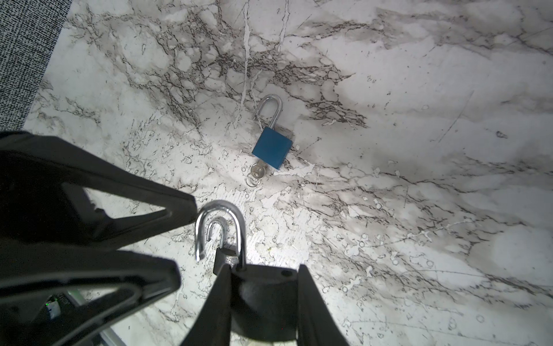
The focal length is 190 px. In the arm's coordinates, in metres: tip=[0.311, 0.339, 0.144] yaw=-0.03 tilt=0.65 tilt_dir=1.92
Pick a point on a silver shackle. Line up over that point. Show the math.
Silver shackle: pixel (240, 239)
Where the gripper would land: (266, 276)
Gap right in the image ≈ -0.016 m
Gap up in the image ≈ 0.015 m
Image right, in the arm's axes = (cos(yaw), sin(yaw)) = (cos(-0.03), sin(-0.03)) = (1.000, -0.030)
Image up, in the arm's axes = (-sin(yaw), cos(yaw)) = (0.030, 1.000)
Move = gap right * image right + gap up * image up = -0.016 * (1.000, -0.030) + 0.015 * (0.030, 1.000) = (-0.016, 0.015) m
New position = tip + move = (0.311, 0.339) + (-0.016, 0.015) = (0.295, 0.354) m
Length of the move = sqrt((-0.016)^2 + 0.015^2) = 0.022 m
Lined up already (within 0.02 m)? 0.022 >= 0.02, so no
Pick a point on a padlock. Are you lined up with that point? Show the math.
Padlock: pixel (273, 146)
Where the gripper would land: (266, 276)
Gap right in the image ≈ -0.023 m (measured in the arm's xy plane; from this camera angle, the point appears right of the landing spot)
Gap up in the image ≈ 0.087 m
Image right, in the arm's axes = (cos(yaw), sin(yaw)) = (cos(-0.03), sin(-0.03)) = (1.000, -0.030)
Image up, in the arm's axes = (-sin(yaw), cos(yaw)) = (0.030, 1.000)
Move = gap right * image right + gap up * image up = -0.023 * (1.000, -0.030) + 0.087 * (0.030, 1.000) = (-0.020, 0.088) m
New position = tip + move = (0.311, 0.339) + (-0.020, 0.088) = (0.291, 0.427) m
Length of the move = sqrt((-0.020)^2 + 0.088^2) = 0.090 m
Lined up (within 0.02 m)? 0.090 >= 0.02, so no
